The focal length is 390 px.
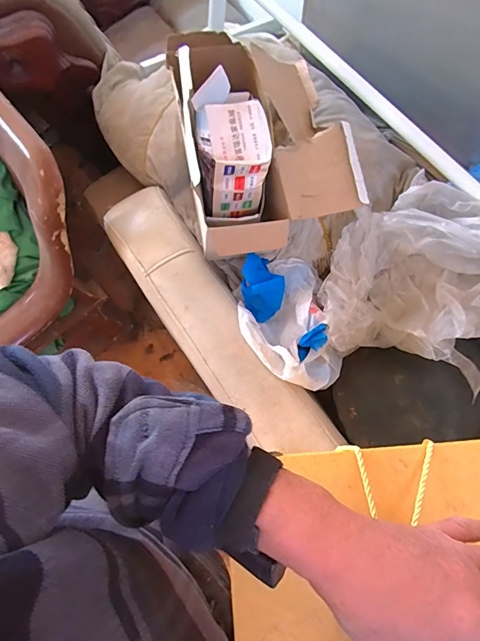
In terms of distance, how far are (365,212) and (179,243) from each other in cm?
36.6

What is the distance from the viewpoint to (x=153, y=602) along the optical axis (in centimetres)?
26.7

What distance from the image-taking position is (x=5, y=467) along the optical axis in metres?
0.207

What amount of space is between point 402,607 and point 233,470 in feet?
0.412

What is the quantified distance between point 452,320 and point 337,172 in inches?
13.26

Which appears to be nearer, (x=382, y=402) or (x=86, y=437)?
(x=86, y=437)

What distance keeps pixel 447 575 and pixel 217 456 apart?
16.2cm

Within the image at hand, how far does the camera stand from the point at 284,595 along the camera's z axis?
38.4 centimetres

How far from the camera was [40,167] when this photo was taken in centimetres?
70.7

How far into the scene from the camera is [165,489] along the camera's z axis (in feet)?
0.819

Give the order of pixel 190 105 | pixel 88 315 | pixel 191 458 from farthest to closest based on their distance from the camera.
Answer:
1. pixel 88 315
2. pixel 190 105
3. pixel 191 458

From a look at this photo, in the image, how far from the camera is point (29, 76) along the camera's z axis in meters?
0.927

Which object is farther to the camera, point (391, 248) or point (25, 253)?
point (25, 253)

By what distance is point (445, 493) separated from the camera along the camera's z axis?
1.345 ft

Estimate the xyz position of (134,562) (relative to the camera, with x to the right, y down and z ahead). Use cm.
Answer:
(-7.2, 16.4, 26.5)

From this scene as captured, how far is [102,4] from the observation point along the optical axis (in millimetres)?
1459

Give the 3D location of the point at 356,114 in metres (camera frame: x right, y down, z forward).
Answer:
(0.246, -0.432, 0.821)

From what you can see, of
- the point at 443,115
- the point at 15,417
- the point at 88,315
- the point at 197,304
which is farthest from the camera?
the point at 88,315

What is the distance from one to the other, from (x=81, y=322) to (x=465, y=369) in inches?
36.72

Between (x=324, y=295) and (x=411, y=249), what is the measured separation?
0.183m

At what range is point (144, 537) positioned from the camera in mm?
375

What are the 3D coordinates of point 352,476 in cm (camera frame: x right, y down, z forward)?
(12.0, 16.6, 41.8)

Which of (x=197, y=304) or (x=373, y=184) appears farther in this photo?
(x=373, y=184)
